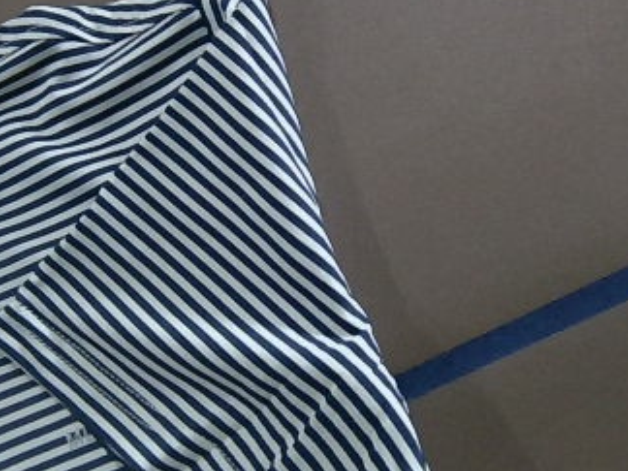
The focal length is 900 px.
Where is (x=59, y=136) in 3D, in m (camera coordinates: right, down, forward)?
(-0.103, -0.040, 0.358)

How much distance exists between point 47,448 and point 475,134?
0.647 ft

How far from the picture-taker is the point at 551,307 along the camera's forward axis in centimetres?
30.2

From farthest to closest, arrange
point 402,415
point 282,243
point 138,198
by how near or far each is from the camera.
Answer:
1. point 138,198
2. point 282,243
3. point 402,415

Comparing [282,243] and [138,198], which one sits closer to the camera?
[282,243]

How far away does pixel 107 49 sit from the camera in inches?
14.11

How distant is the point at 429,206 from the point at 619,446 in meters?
0.101

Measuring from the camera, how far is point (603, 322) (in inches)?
11.67

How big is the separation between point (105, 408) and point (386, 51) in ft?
0.554

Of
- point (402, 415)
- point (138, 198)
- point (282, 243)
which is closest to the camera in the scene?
point (402, 415)

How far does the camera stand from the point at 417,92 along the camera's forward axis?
1.072 ft

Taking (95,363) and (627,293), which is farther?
(95,363)

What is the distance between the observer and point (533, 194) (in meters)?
0.309

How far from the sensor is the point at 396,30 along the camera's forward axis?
0.333m

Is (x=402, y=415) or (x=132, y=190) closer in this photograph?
(x=402, y=415)

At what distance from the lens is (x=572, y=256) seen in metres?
0.303

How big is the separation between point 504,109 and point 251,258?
0.343 feet

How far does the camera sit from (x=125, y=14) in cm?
35.9

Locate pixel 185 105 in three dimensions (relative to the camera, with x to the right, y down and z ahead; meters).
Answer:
(-0.049, -0.049, 0.339)

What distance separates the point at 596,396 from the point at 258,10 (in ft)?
0.591

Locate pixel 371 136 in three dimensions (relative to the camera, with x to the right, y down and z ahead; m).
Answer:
(0.021, -0.036, 0.329)

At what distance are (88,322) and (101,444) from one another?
46mm

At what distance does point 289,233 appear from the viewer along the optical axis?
315 mm
